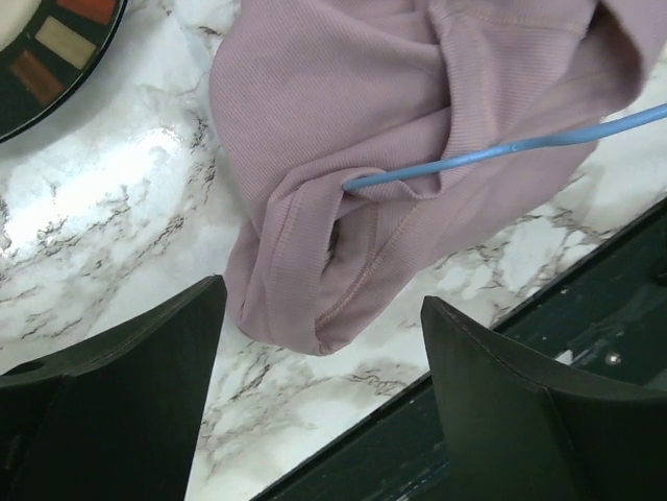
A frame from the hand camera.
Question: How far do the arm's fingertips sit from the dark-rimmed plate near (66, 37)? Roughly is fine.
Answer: roughly 6 in

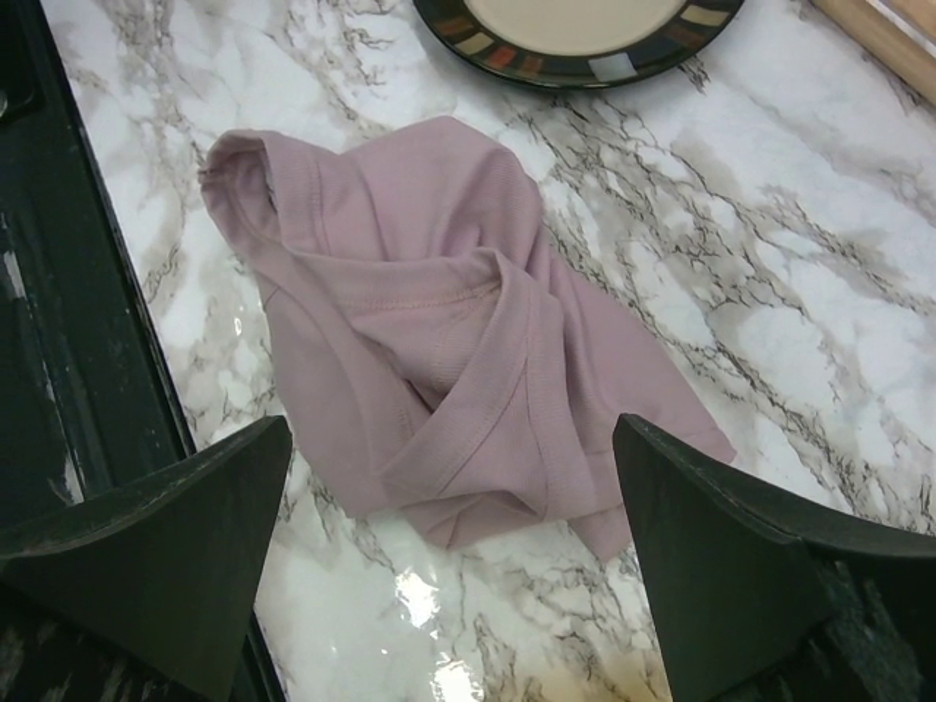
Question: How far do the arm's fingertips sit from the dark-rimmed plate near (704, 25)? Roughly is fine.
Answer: roughly 13 in

